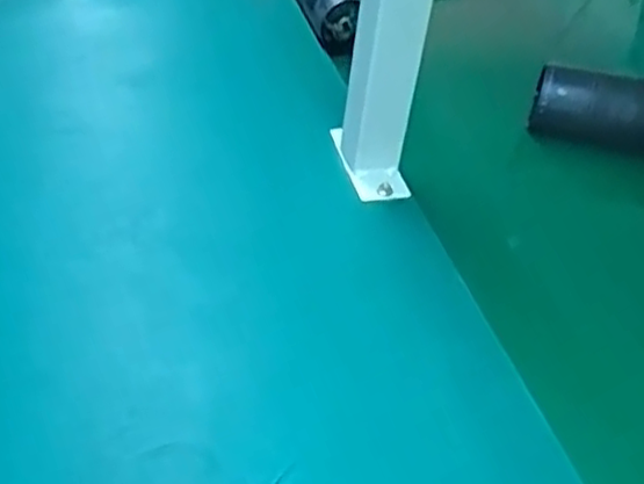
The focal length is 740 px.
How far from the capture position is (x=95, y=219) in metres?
0.531

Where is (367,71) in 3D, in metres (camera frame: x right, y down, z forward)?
(0.030, -0.121, 0.559)

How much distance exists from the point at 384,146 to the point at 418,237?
3.00 inches

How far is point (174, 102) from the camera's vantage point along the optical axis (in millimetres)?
672

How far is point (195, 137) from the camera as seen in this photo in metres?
0.634

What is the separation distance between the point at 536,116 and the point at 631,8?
0.702 metres

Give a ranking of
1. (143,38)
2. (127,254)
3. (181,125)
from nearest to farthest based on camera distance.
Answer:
(127,254) < (181,125) < (143,38)

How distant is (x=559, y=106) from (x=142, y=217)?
0.360 m

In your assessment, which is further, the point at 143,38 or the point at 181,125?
the point at 143,38

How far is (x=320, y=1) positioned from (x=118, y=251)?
1.182ft

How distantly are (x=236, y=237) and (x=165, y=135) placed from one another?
13.4 centimetres

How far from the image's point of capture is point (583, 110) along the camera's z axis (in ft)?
2.153

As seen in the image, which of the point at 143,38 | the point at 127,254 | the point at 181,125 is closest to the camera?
the point at 127,254

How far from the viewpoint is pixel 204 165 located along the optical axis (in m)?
0.602

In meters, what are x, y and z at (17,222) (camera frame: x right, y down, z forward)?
(-0.244, -0.016, 0.570)

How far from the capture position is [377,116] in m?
0.571

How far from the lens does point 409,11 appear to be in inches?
20.69

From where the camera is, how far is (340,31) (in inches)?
29.85

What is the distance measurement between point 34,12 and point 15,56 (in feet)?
0.285

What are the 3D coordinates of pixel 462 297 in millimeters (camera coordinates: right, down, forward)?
(93, 39, 514)

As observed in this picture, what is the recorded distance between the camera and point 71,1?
2.711 ft
